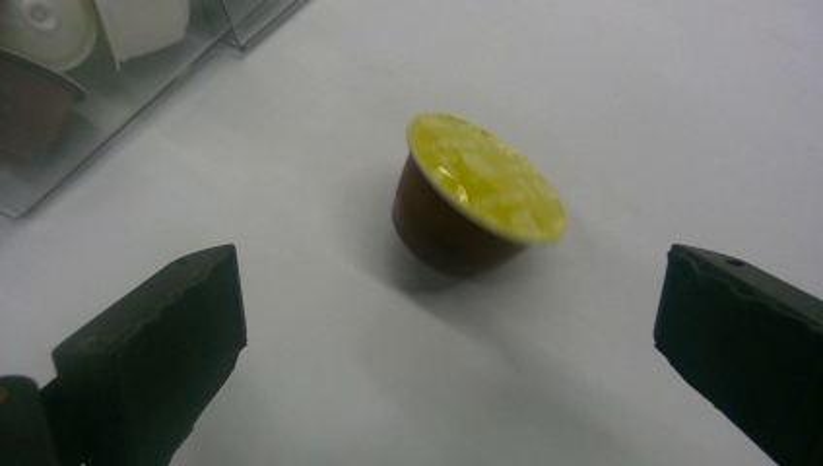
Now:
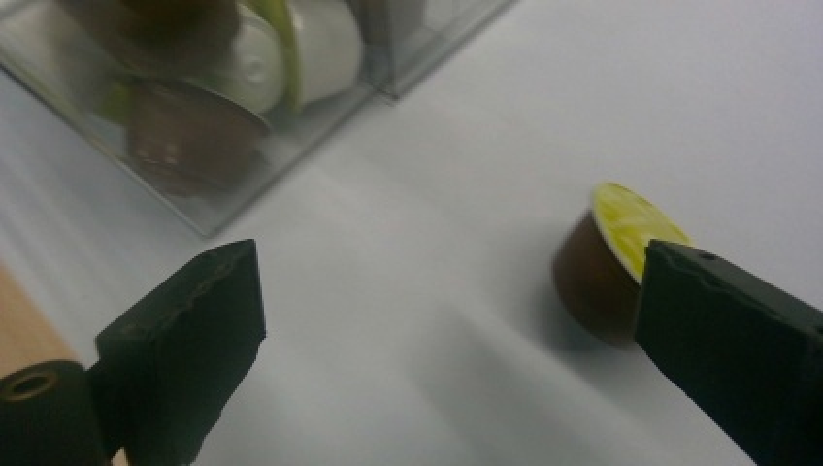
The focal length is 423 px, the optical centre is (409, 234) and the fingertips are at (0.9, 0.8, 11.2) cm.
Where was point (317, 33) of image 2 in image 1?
out of view
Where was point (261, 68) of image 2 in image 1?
[49, 13]
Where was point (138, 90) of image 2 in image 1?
out of view
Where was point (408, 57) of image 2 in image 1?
[254, 3]
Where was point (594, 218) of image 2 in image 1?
[413, 156]
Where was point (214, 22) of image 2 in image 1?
out of view
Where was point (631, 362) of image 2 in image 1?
[480, 289]
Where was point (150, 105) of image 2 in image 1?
out of view
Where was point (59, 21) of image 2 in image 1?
out of view
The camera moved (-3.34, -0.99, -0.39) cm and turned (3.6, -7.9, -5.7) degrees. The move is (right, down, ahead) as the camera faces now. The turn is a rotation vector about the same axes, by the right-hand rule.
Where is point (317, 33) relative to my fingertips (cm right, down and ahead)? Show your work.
Match in image 1: out of view, so can't triangulate
Depth ≈ 15.7 cm
Right of the camera = (x - centre x) × depth / focal length = (317 - 409) × 15.7 / 423 = -3.4 cm
Down from the camera = (y - centre y) × depth / focal length = (33 - 234) × 15.7 / 423 = -7.5 cm
From the fingertips = (right, down, depth) - fingertips = (-3.4, -7.5, 15.7) - (0.9, 0.8, 11.2) = (-4.3, -8.3, 4.5) cm
Would the fingertips close on that exact spot? no
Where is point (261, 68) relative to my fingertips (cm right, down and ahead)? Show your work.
Match in image 1: (49, 13)
Lens distortion: small
With the camera's turn undone = (49, 13) rotated by (-3.6, 7.9, 5.7) degrees = (167, 37)
Parallax in x = 167 - 261 = -94 px
Pixels from centre = 167 - 409 = -242 px
Depth = (focal length × move right - pixels from centre × move ahead) / parallax = (423 × (-3.34) - (-242) × (-0.39)) / (-94) = (-1412.82 - 94.38) / (-94) = -1507.2 / (-94) = 16.0 cm
Right of the camera = (x - centre x) × depth / focal length = (261 - 409) × 16.0 / 423 = -5.6 cm
Down from the camera = (y - centre y) × depth / focal length = (68 - 234) × 16.0 / 423 = -6.3 cm
From the fingertips = (right, down, depth) - fingertips = (-5.6, -6.3, 16.0) - (0.9, 0.8, 11.2) = (-6.5, -7.1, 4.8) cm
Would the fingertips close on that exact spot? no
